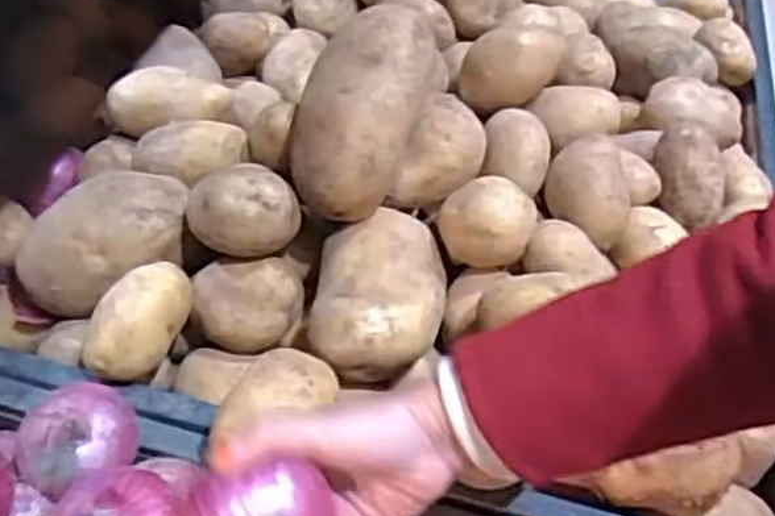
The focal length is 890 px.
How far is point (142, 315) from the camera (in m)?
0.592
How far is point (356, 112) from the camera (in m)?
0.604
